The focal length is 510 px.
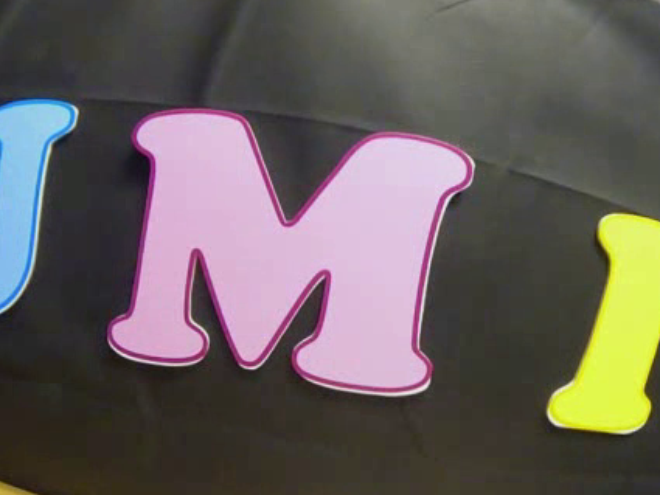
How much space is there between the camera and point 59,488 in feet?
1.917

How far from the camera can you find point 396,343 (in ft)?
1.681

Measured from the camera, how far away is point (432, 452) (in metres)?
0.525

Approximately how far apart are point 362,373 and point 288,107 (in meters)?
0.335

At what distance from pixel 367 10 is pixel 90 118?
337mm

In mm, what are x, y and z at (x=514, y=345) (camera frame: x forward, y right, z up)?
(516, 206, -120)

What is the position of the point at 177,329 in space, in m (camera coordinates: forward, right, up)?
(0.517, -0.167, -0.096)

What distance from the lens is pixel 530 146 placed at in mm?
518

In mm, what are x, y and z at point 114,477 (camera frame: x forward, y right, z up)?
(562, -305, -331)

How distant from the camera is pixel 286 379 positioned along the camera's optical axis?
20.49 inches

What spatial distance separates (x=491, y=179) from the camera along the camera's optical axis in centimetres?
51.6

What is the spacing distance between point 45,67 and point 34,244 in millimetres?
256

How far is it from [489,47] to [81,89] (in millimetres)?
470

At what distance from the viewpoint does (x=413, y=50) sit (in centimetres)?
51.9

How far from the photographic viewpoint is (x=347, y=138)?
513 mm

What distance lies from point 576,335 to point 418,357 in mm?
192

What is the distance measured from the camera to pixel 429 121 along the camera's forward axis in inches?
20.31

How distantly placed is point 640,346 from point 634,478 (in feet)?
0.742
